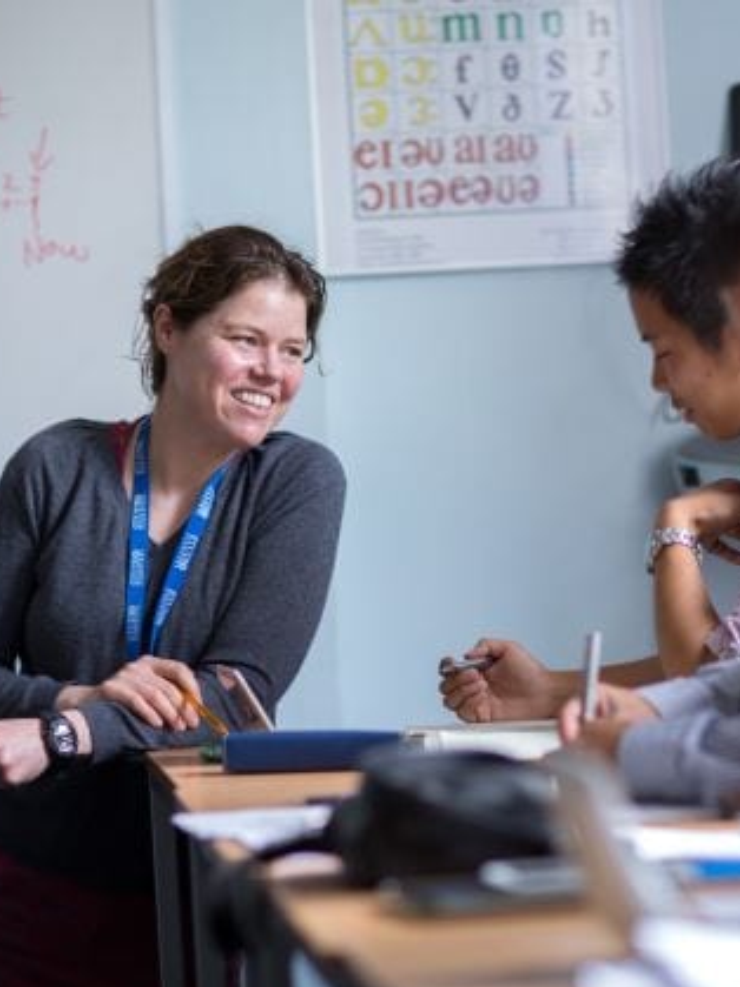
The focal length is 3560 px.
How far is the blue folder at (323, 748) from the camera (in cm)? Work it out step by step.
Edges: (221, 745), (405, 740)
Actual span ≈ 17.3 cm
Span in the image = √((405 - 221)² + (745 - 740)²) = 184 px
Depth = focal length · actual span / span in the image = 3560 · 17.3 / 184 = 334.7 cm
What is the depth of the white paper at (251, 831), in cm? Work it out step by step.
Edges: (171, 823), (331, 812)
Actual span ≈ 13.5 cm
Span in the image = √((331 - 171)² + (823 - 812)²) = 160 px
Depth = focal length · actual span / span in the image = 3560 · 13.5 / 160 = 300.4 cm
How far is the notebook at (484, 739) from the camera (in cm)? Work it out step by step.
Edges: (410, 744), (560, 741)
Actual span ≈ 14.4 cm
Span in the image = √((560 - 410)² + (744 - 741)²) = 150 px
Depth = focal length · actual span / span in the image = 3560 · 14.4 / 150 = 341.8 cm
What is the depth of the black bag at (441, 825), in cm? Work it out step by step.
Edges: (326, 826), (553, 802)
Actual span ≈ 15.1 cm
Span in the image = √((553 - 326)² + (826 - 802)²) = 228 px
Depth = focal length · actual span / span in the image = 3560 · 15.1 / 228 = 235.8 cm
